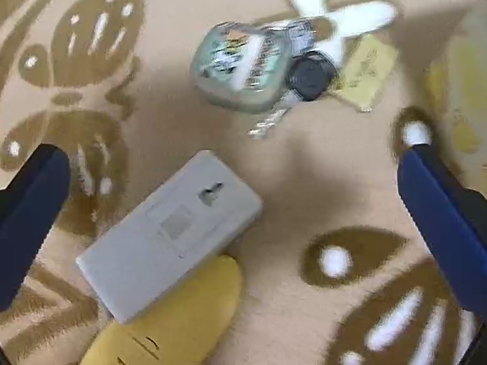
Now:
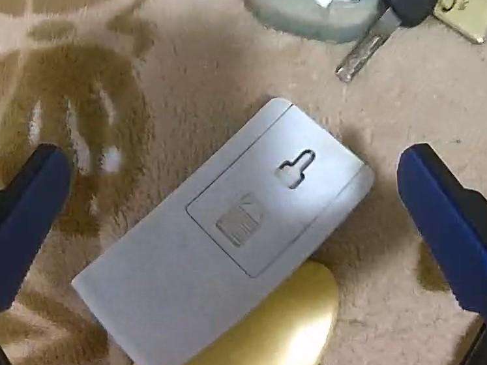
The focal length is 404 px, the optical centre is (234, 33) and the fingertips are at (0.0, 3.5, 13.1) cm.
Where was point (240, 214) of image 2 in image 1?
[176, 219]
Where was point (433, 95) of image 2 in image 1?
[322, 149]
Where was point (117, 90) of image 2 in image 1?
[110, 141]
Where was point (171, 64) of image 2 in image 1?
[144, 126]
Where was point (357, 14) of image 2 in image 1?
[261, 96]
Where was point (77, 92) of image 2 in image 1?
[84, 141]
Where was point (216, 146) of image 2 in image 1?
[166, 178]
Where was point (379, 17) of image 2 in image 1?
[281, 96]
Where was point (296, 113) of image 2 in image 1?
[215, 160]
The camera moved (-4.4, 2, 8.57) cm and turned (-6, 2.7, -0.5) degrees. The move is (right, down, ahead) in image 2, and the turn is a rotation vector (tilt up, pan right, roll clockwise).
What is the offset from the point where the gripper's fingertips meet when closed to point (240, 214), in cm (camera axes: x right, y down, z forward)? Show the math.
Match in image 1: (176, 219)
Lens distortion: too large to triangulate
Depth ≈ 12.6 cm
Right of the camera ≈ 0.2 cm
Down from the camera ≈ 6.1 cm
Offset = (right, down, depth) - fingertips = (0.2, 6.1, 12.6) - (0.0, 3.5, 13.1) = (0.2, 2.6, -0.5) cm
Between the fingers? no
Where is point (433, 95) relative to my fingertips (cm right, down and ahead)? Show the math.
Match in image 1: (322, 149)
Lens distortion: too large to triangulate
Depth ≈ 15.6 cm
Right of the camera ≈ 8.5 cm
Down from the camera ≈ 2.6 cm
Offset = (right, down, depth) - fingertips = (8.5, 2.6, 15.6) - (0.0, 3.5, 13.1) = (8.5, -0.9, 2.5) cm
Between the fingers? no
